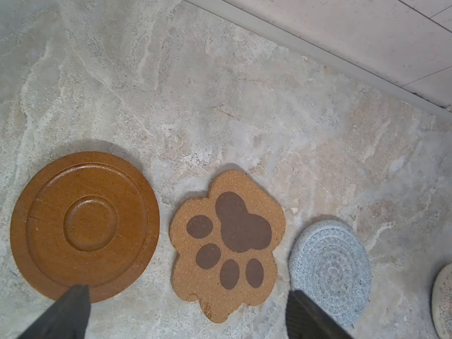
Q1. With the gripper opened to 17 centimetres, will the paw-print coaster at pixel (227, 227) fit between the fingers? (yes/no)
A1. Yes

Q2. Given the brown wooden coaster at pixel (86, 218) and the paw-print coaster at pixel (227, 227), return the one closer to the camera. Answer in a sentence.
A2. Between the brown wooden coaster at pixel (86, 218) and the paw-print coaster at pixel (227, 227), the one more in the foreground is the brown wooden coaster.

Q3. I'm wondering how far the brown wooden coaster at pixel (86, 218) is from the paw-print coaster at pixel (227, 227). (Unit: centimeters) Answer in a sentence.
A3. The paw-print coaster at pixel (227, 227) and the brown wooden coaster at pixel (86, 218) sit about 12.5 centimetres from each other.

